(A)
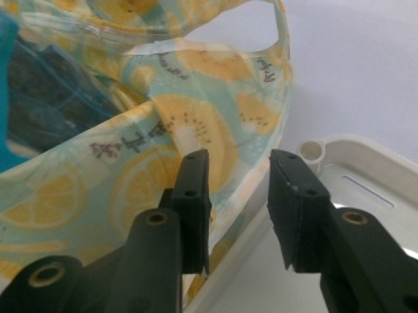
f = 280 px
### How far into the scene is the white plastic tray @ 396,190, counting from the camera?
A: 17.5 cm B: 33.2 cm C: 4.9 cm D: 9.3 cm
A

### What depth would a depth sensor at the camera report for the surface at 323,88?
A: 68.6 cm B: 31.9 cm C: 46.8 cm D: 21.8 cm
D

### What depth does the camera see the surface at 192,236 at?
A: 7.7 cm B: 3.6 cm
A

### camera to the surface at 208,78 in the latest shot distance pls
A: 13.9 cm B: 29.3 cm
A

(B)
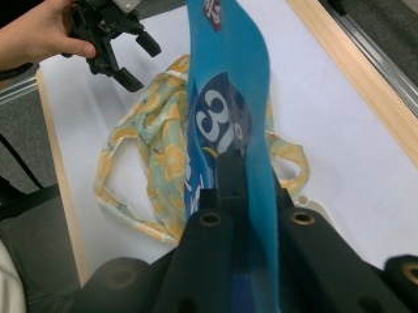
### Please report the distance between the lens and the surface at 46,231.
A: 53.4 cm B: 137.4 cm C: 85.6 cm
A

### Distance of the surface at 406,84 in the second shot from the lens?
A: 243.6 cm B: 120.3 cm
B

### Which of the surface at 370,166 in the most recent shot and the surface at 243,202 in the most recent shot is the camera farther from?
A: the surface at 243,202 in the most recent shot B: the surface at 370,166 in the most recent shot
B

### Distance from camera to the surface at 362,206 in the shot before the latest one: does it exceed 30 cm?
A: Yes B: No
B

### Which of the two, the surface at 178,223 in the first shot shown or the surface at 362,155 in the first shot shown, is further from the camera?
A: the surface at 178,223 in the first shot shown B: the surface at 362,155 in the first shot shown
B

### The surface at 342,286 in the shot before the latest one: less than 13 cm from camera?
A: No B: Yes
B

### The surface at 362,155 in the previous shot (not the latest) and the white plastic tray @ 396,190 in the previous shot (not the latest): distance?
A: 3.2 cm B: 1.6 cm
A

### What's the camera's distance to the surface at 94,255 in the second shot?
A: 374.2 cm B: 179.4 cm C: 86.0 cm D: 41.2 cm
D

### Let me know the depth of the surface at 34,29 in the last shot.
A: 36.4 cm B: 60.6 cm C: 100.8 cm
A

